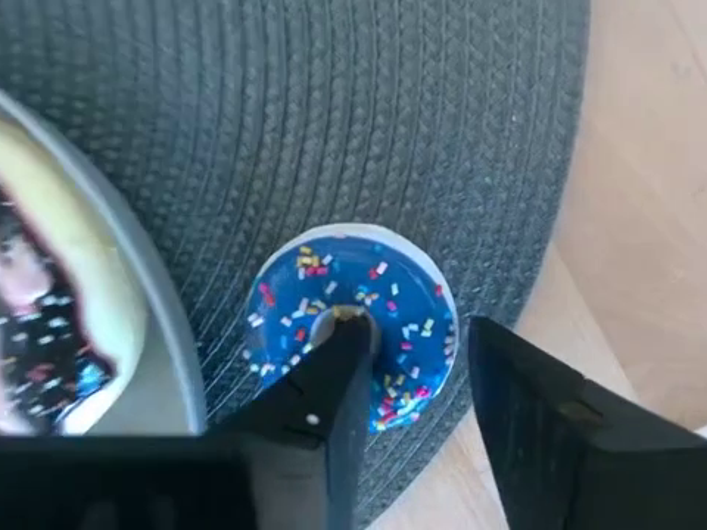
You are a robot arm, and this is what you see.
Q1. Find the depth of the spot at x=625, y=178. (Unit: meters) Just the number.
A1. 0.108

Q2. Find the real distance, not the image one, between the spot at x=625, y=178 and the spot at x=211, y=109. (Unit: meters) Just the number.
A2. 0.100

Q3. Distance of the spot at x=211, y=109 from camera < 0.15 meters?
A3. Yes.

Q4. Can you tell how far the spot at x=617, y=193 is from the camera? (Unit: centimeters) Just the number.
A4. 10.9

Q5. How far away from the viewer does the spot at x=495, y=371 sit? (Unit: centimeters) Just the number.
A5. 8.7

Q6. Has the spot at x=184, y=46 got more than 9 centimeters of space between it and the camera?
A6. Yes.

